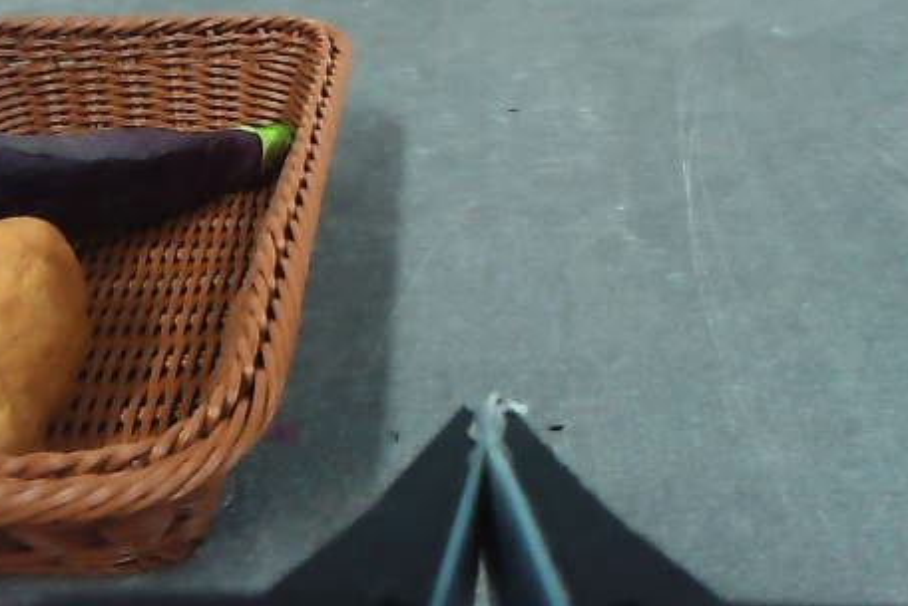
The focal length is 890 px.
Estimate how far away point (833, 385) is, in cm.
31.5
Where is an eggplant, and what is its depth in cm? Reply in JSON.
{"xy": [96, 180], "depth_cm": 31.5}
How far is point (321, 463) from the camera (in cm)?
28.3
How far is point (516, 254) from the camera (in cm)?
38.0
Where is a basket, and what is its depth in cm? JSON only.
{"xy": [194, 294], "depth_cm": 33.0}
